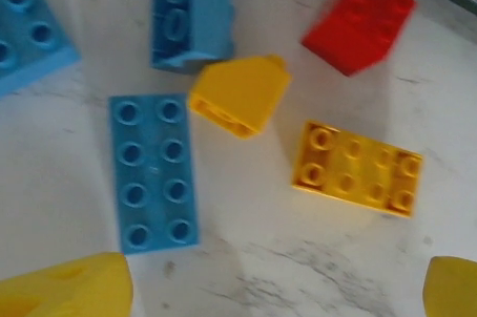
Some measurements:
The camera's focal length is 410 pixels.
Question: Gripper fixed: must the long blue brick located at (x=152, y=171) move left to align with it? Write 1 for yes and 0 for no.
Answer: 0

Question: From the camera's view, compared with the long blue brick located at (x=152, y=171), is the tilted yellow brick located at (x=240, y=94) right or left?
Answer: right

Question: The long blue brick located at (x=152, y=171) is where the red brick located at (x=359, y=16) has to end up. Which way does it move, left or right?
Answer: left

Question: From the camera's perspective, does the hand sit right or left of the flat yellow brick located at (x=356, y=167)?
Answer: left

